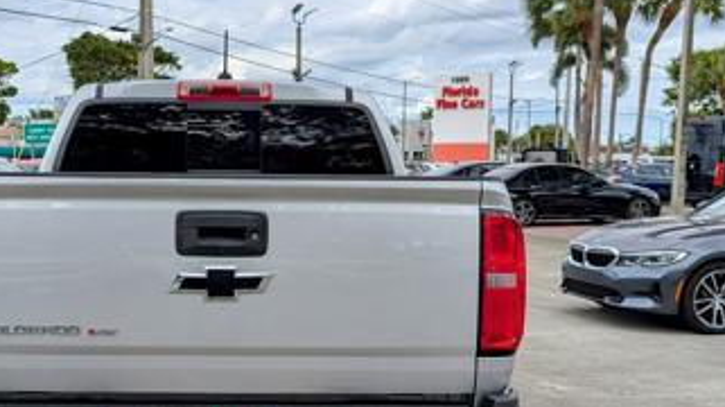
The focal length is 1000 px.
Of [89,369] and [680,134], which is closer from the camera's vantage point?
[89,369]

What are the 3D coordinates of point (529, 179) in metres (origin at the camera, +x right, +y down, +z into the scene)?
(3.73, -0.51, 23.28)

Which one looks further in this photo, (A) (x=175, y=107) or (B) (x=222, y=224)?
(A) (x=175, y=107)

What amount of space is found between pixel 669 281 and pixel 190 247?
6969 millimetres

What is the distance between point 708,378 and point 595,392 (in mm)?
1075

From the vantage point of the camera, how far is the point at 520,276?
10.4 ft

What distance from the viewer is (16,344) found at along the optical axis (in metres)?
2.90

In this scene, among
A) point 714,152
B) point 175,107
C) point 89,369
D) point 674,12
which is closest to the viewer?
point 89,369

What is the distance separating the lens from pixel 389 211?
120 inches

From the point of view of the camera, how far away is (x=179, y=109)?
4.45 meters

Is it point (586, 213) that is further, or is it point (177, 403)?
point (586, 213)

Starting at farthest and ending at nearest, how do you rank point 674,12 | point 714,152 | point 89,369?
point 674,12, point 714,152, point 89,369

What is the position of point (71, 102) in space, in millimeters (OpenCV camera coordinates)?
(-1335, -464, 4502)

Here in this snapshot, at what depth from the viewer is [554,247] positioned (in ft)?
59.6

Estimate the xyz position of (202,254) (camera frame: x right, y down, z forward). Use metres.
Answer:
(-0.48, 0.15, 2.96)

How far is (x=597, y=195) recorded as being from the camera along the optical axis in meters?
23.8

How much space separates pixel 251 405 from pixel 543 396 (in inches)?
155

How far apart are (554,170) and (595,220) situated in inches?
78.5

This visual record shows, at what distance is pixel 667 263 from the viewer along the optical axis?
920 centimetres

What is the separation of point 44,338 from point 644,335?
23.5 feet

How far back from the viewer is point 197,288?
9.69 ft

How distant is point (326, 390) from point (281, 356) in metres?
0.18

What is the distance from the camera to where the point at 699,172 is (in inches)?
950
